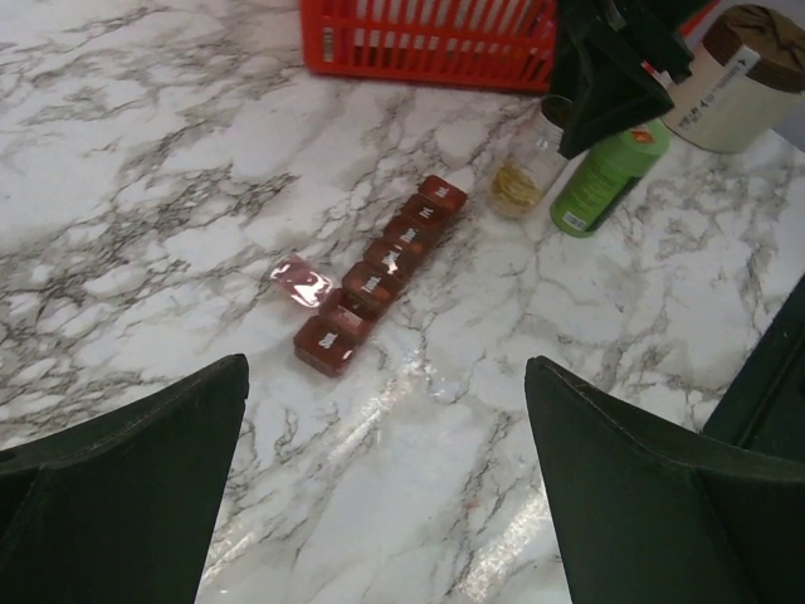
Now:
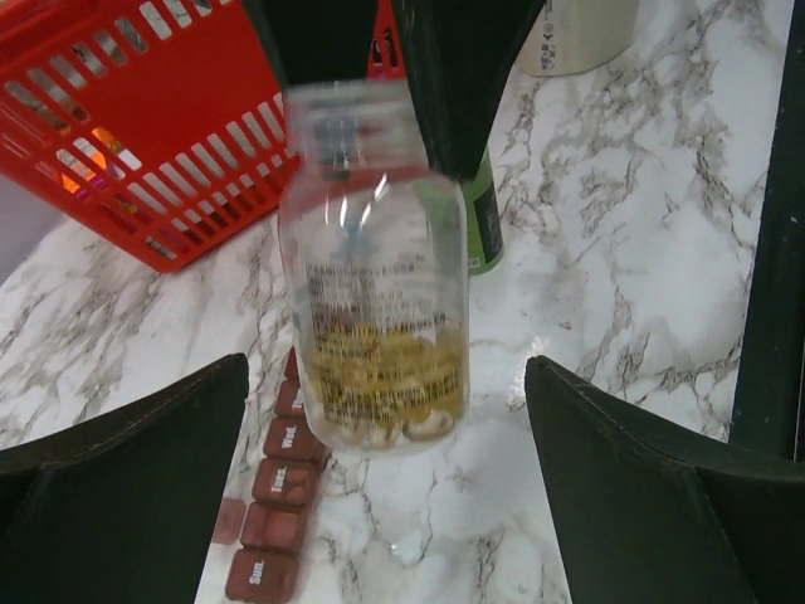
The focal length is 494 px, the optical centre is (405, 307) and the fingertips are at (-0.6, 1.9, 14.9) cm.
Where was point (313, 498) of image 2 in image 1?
[382, 316]
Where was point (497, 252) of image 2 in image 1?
[594, 229]
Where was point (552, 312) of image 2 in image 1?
[614, 293]
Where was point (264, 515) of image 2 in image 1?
[344, 303]
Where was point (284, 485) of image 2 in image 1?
[373, 291]
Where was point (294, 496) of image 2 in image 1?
[373, 305]
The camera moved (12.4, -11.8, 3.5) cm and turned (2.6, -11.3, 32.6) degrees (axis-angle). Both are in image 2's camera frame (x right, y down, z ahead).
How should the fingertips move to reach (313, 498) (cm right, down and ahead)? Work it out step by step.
In image 1: (382, 316)
Lens distortion: small
Without the rotation = (382, 316) rotated by (-2.6, 11.3, -32.6) degrees = (490, 321)
Shift in x = 490 − 313 = 177 px
Pixels from centre = 490 − 405 = 85 px
Depth = (focal length × move right − pixels from centre × move ahead) ÷ shift = (494 × 12.4 − 85 × 3.5) ÷ 177 = (6125.6 − 297.5) ÷ 177 = 5828.1 ÷ 177 = 32.9 cm
Right of the camera = (x − centre x) × depth ÷ focal length = (313 − 405) × 32.9 ÷ 494 = -6.1 cm
Down from the camera = (y − centre y) × depth ÷ focal length = (498 − 307) × 32.9 ÷ 494 = 12.7 cm
From the fingertips = (right, down, depth) − fingertips = (-6.1, 12.7, 32.9) − (-0.6, 1.9, 14.9) = (-5.5, 10.8, 18.0) cm
Between the fingers? no
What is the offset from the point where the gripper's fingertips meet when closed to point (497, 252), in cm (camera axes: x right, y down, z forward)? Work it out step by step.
In image 1: (594, 229)
Lens distortion: small
Without the rotation = (594, 229) rotated by (-2.6, 11.3, -32.6) degrees = (633, 120)
Shift in x = 633 − 497 = 136 px
Pixels from centre = 633 − 405 = 228 px
Depth = (focal length × move right − pixels from centre × move ahead) ÷ shift = (494 × 12.4 − 228 × 3.5) ÷ 136 = (6125.6 − 798) ÷ 136 = 5327.6 ÷ 136 = 39.2 cm
Right of the camera = (x − centre x) × depth ÷ focal length = (497 − 405) × 39.2 ÷ 494 = 7.3 cm
Down from the camera = (y − centre y) × depth ÷ focal length = (252 − 307) × 39.2 ÷ 494 = -4.4 cm
From the fingertips = (right, down, depth) − fingertips = (7.3, -4.4, 39.2) − (-0.6, 1.9, 14.9) = (7.9, -6.3, 24.3) cm
Between the fingers? no
